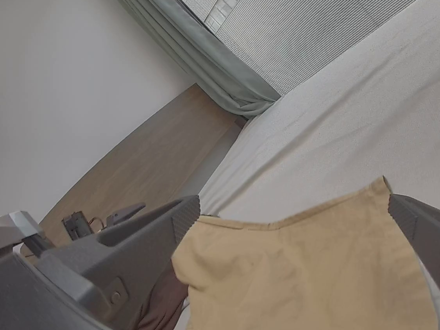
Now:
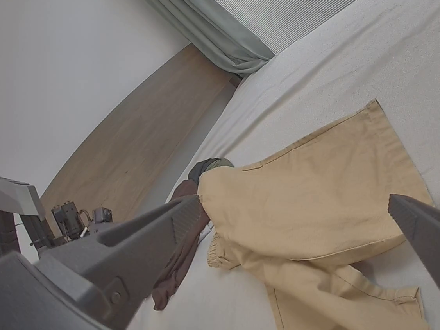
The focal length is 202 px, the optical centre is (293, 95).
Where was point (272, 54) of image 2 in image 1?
[278, 96]
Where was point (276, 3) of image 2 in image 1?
[281, 43]
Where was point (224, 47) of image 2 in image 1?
[228, 88]
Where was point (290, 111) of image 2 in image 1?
[288, 172]
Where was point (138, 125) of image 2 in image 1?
[136, 167]
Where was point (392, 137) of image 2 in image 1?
[402, 239]
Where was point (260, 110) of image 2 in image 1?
[259, 163]
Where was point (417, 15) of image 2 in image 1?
[434, 57]
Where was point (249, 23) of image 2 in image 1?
[255, 63]
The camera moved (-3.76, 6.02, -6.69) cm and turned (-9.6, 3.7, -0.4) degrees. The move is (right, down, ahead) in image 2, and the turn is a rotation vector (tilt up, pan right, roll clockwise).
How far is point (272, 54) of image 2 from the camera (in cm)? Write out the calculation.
Match in image 1: (278, 96)
Lens distortion: small
Without the rotation = (278, 96) rotated by (9.6, -3.7, 0.4) degrees = (265, 62)
Disparity in y = 62 − 54 = 8 px, too small to triangulate
Estimated depth ≈ 140.8 cm
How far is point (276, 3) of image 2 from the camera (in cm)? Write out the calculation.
Match in image 1: (281, 43)
Lens distortion: too large to triangulate
Estimated depth ≈ 120.4 cm
